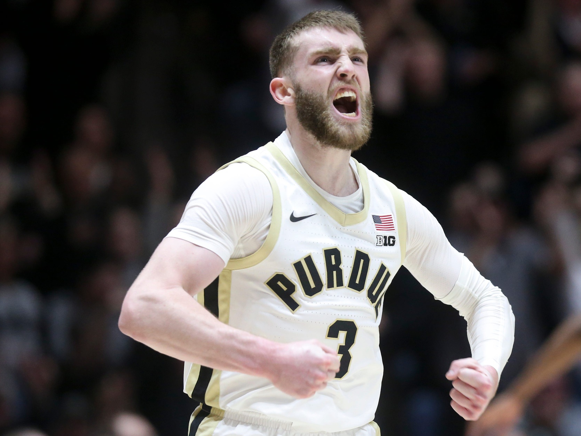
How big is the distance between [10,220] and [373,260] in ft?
27.8

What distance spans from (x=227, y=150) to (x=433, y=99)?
7.36ft

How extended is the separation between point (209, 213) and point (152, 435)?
7.53m

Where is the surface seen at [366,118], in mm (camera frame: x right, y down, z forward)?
(368, -486, 7598)

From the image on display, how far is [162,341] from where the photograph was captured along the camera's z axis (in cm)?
585

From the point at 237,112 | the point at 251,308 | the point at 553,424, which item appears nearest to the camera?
the point at 251,308

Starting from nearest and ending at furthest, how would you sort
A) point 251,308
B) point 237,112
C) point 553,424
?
point 251,308 < point 553,424 < point 237,112

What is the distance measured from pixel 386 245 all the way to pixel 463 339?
7.42 metres

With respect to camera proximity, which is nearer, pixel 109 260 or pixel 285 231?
pixel 285 231

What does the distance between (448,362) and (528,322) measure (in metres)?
0.87

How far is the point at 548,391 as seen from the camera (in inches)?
561

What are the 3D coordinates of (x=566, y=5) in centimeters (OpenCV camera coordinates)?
(323, -248, 1823)

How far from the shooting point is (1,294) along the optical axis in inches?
581

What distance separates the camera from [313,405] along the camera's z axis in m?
6.78

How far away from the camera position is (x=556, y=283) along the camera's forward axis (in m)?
15.3

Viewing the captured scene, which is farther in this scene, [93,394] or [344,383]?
[93,394]

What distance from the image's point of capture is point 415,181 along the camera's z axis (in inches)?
626

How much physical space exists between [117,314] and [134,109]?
2.91m

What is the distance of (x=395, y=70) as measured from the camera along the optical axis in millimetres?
16734

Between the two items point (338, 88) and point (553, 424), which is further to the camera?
point (553, 424)

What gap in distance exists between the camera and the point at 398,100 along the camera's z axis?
16.4 meters

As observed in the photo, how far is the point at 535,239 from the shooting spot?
1606 cm

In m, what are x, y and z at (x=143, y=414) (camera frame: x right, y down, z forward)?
(-1.36, 1.81, 14.41)
